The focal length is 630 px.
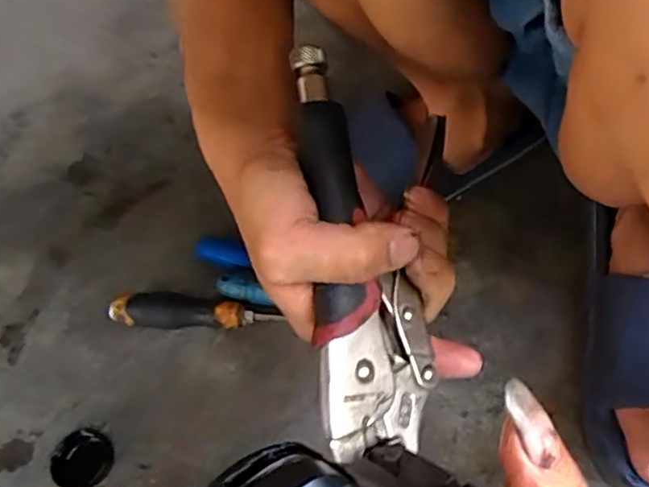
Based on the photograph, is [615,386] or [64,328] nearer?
[615,386]

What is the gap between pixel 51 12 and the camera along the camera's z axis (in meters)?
0.86

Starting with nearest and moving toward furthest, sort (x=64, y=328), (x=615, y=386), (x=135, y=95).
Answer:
(x=615, y=386), (x=64, y=328), (x=135, y=95)

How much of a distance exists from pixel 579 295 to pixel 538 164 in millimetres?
127

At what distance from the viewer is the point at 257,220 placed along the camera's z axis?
276mm

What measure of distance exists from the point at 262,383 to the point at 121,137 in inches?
13.31

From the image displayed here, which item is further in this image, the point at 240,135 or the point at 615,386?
the point at 615,386

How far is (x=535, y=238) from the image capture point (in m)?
0.54

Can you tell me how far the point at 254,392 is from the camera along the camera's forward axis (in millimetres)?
531

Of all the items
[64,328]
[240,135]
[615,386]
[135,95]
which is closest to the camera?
[240,135]

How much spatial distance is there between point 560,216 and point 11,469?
1.659 feet

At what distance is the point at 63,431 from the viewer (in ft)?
1.80

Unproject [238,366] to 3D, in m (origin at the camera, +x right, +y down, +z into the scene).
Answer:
(-0.069, 0.106, 0.543)

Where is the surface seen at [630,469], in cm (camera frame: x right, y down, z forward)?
(21.8, 16.1, 41.6)

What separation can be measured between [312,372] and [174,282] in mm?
157

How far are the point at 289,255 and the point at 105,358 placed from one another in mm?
363

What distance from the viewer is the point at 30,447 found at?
54.5 centimetres

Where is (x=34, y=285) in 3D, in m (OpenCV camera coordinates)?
(-0.267, 0.042, 0.632)

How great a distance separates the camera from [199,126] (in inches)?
13.00

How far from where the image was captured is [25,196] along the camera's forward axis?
2.271 feet

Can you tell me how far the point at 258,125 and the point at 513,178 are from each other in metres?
0.31

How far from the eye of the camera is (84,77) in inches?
31.06

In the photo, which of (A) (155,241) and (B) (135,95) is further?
(B) (135,95)
